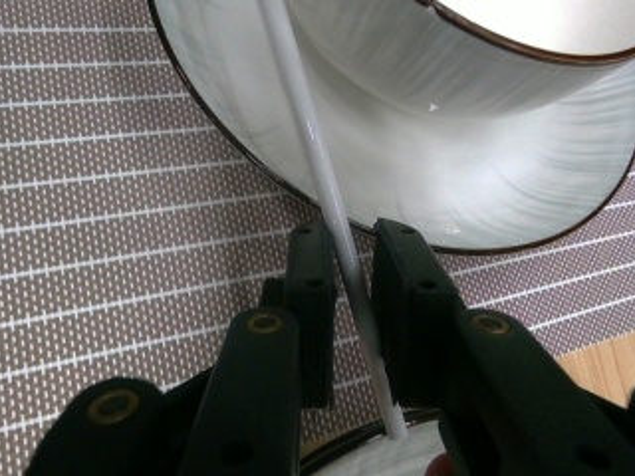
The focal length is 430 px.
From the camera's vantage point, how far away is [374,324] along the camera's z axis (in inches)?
3.59

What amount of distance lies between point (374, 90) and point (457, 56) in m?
0.035

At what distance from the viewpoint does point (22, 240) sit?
0.116 m

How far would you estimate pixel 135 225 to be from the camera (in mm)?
126

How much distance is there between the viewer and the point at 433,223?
14.1 cm

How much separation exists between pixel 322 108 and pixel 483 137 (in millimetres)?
62

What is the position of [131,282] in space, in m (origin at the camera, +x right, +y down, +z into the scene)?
(-0.053, 0.013, 0.122)

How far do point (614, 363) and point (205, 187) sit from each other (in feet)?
0.542

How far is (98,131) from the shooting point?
0.130m

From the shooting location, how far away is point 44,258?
0.383 feet

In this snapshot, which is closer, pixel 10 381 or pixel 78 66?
pixel 10 381

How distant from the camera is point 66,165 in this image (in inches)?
4.90

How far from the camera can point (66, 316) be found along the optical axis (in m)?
0.115

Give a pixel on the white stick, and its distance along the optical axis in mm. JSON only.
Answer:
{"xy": [310, 139], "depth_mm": 96}

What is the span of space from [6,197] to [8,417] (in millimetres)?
58

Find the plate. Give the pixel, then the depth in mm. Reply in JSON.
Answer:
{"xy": [522, 149], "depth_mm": 165}

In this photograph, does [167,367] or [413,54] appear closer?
[413,54]

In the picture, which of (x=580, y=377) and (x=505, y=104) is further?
(x=580, y=377)

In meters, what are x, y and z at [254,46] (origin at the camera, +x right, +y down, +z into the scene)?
(-0.022, -0.066, 0.149)
